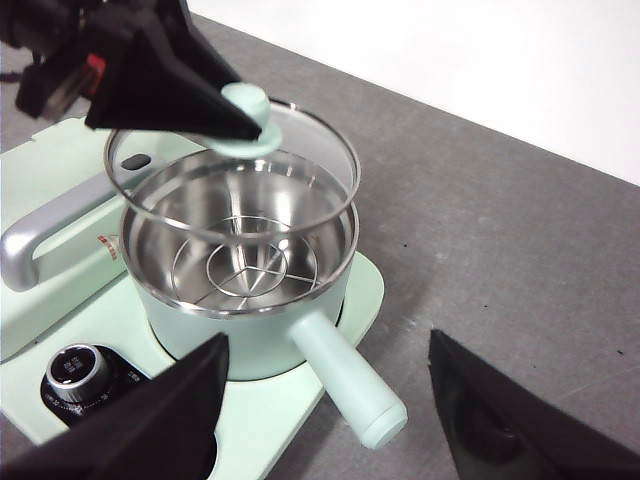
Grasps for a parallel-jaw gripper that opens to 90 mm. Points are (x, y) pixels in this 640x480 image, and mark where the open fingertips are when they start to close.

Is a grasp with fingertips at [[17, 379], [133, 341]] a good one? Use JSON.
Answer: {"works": false, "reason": "blocked"}

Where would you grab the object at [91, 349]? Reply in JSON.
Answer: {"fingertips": [[41, 349], [117, 410]]}

